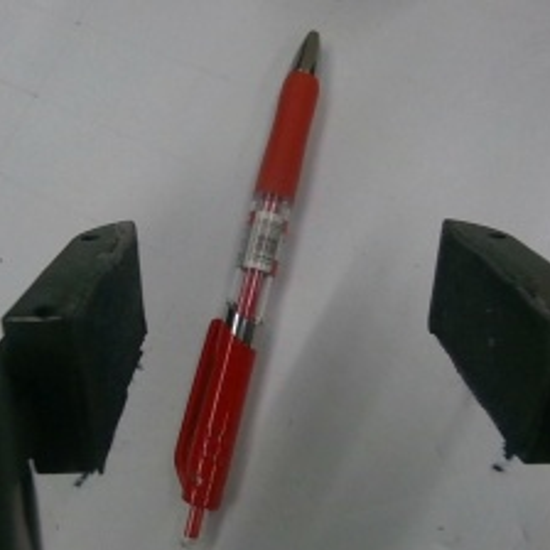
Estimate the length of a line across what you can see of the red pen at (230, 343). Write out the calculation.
Actual span ≈ 14.7 cm
Opposite edges: (184, 535), (303, 41)
Span in pixels = √((303 − 184)² + (535 − 41)²) = 508 px
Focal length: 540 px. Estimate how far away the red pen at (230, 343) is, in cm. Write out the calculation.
Depth = focal length × actual span ÷ span in pixels = 540 × 14.7 ÷ 508 = 15.6 cm
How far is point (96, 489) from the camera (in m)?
0.153
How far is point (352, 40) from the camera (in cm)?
16.5
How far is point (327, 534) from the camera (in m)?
0.139
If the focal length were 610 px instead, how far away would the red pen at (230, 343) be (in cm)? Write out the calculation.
Depth = focal length × actual span ÷ span in pixels = 610 × 14.7 ÷ 508 = 17.7 cm
